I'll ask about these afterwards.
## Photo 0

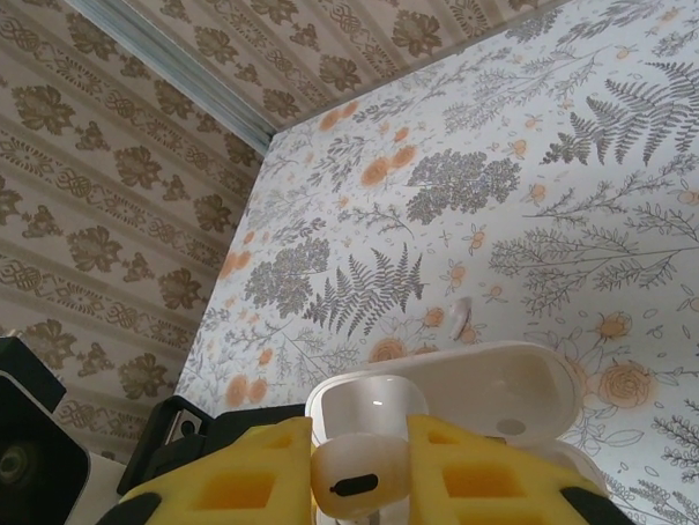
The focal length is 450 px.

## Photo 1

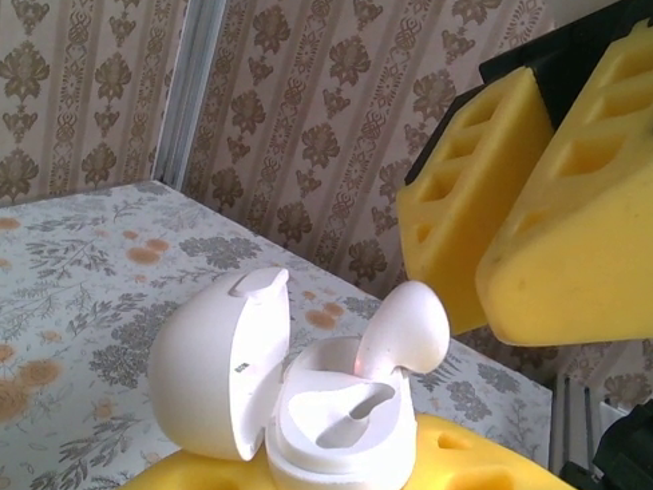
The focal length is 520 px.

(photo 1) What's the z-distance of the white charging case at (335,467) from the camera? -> Around 63 millimetres.
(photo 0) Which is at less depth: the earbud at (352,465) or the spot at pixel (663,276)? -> I'd say the earbud at (352,465).
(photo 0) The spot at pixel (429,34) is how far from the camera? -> Close to 584 millimetres.
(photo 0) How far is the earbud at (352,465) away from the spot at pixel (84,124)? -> They're about 713 millimetres apart.
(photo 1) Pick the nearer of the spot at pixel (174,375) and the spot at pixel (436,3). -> It looks like the spot at pixel (174,375) is nearer.
